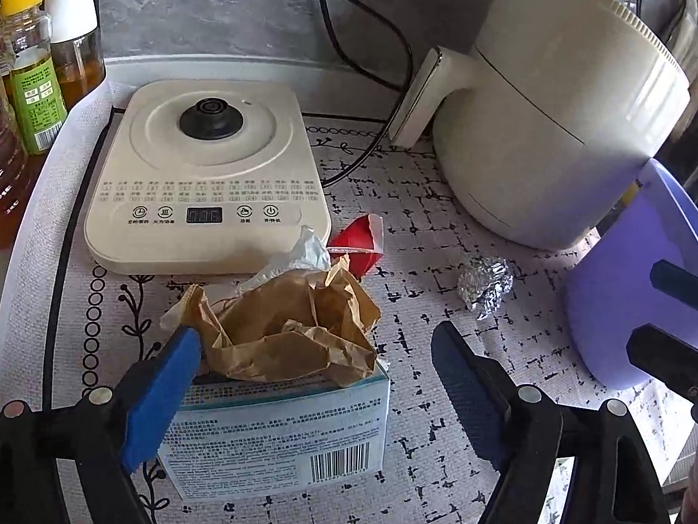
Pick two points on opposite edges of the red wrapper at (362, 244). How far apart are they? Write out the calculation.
Actual span: about 3.6 cm
Edge pixels: (345, 227), (379, 260)
Span in pixels = sqrt((379 - 345)^2 + (260 - 227)^2) = 47 px
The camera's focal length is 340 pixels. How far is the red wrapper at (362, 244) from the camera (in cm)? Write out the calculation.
Distance = focal length * actual span / span in pixels = 340 * 3.6 / 47 = 26.0 cm
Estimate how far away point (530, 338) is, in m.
0.24
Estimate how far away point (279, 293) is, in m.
0.15
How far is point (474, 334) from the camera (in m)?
0.23
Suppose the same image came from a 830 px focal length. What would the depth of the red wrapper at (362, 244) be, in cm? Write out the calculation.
Distance = focal length * actual span / span in pixels = 830 * 3.6 / 47 = 63.6 cm
